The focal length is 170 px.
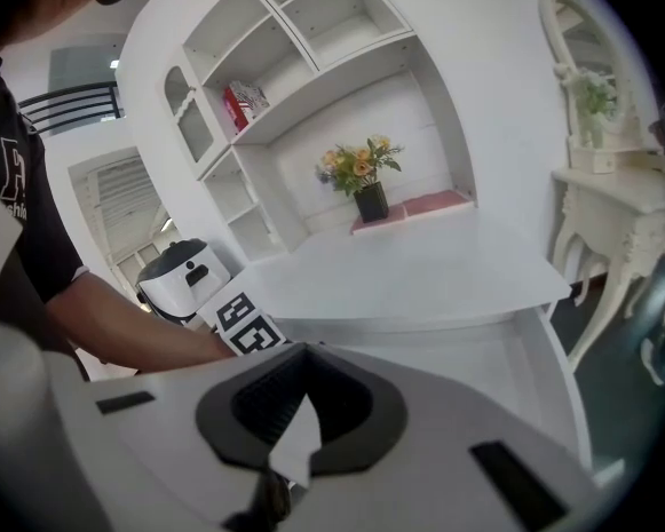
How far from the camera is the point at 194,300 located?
84.4 centimetres

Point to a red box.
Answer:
[244,103]

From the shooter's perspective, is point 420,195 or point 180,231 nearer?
point 420,195

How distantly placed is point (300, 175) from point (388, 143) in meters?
0.493

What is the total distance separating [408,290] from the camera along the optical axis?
1.003 feet

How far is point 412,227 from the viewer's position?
0.492m

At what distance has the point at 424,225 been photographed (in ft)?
1.543

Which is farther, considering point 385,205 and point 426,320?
point 385,205

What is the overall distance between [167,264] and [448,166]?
147.1 centimetres

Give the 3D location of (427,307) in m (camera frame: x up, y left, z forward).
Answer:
(-0.064, -0.150, 0.255)

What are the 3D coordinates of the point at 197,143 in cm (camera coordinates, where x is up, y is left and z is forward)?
(54.4, 58.0, 52.8)

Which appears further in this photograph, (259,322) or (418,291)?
(418,291)

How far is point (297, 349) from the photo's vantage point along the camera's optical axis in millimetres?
100

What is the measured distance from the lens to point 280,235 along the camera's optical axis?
27.57 inches

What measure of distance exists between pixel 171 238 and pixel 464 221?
5358 millimetres

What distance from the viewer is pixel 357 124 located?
0.572 m

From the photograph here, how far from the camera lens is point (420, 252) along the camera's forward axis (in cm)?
38.1

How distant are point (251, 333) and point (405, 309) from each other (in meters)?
0.235
